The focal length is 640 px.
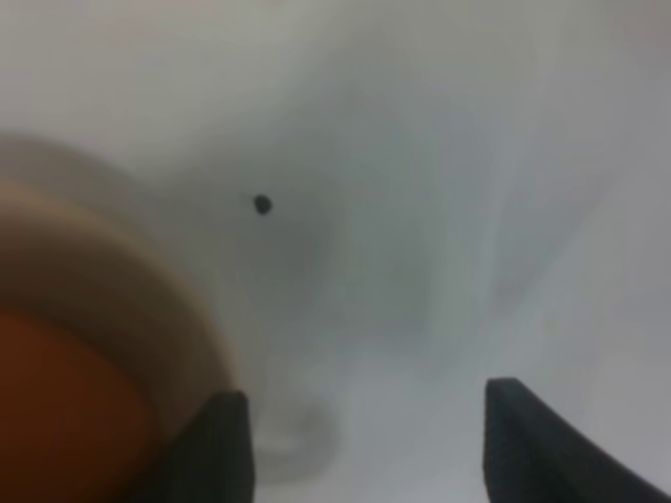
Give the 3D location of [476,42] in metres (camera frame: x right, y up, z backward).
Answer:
(0.027, 0.041, -0.126)

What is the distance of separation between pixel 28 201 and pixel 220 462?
0.067 m

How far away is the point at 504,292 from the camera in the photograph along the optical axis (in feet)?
0.471

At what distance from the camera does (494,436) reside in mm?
109

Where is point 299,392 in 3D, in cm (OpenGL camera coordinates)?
(-0.9, -3.2, -14.6)

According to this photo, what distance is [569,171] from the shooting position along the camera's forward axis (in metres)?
0.136

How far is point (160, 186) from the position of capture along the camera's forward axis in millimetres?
129

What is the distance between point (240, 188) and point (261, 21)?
0.032 meters

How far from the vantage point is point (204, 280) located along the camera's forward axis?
0.136m

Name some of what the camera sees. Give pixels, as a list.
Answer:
- blurred teapot [52,418]

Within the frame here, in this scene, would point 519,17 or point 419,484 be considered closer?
point 519,17

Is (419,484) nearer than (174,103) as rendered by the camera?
No

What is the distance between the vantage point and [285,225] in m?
0.134

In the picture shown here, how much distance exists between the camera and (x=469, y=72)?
5.03 inches

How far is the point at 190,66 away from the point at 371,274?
56 mm

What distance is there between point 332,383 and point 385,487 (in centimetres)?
3.3

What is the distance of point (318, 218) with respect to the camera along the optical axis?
0.440ft
